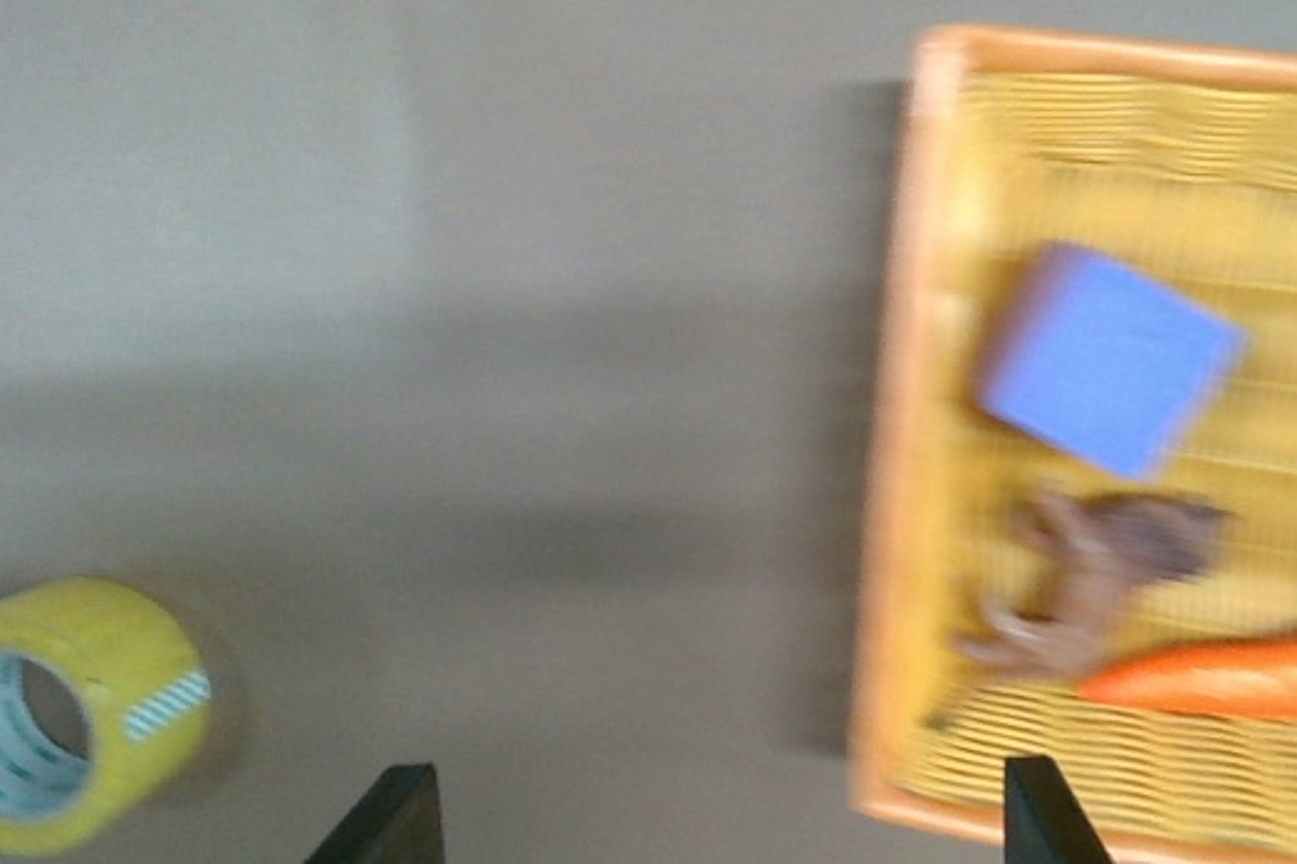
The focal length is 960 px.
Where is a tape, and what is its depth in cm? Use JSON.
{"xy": [110, 644], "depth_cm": 40.5}
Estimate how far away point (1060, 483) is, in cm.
38.5
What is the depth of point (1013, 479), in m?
0.388
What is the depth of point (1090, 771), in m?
0.369
